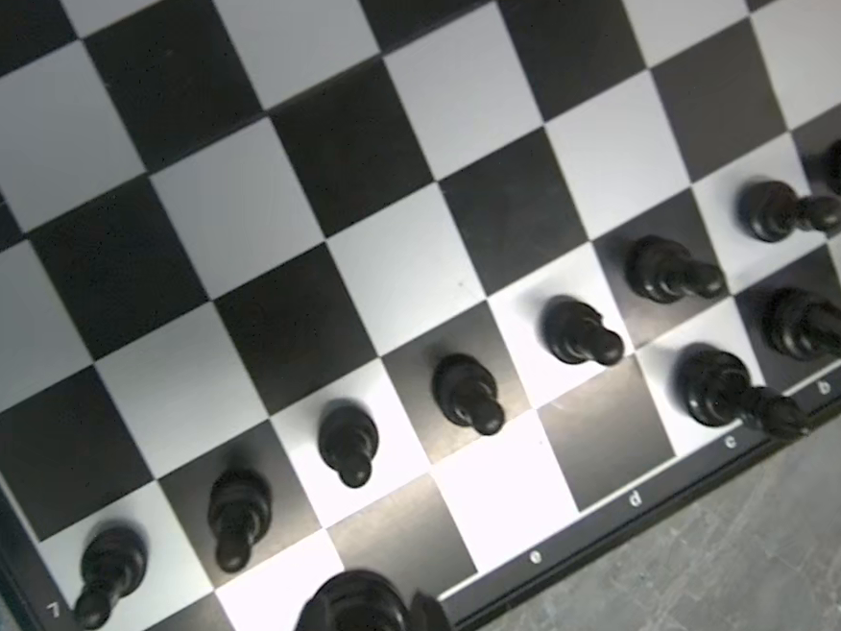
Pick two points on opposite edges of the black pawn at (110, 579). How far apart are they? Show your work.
Actual span ≈ 2.3 cm
Edges: (101, 626), (121, 524)
Apparent span = √((121 - 101)² + (626 - 524)²) = 104 px
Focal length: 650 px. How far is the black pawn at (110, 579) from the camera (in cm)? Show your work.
Depth = focal length × actual span / apparent span = 650 × 2.3 / 104 = 14.4 cm
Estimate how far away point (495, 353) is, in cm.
17.1
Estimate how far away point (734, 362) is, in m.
0.17
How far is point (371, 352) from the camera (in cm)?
16.7
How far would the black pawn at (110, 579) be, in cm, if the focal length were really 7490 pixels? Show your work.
Depth = focal length × actual span / apparent span = 7490 × 2.3 / 104 = 165.6 cm
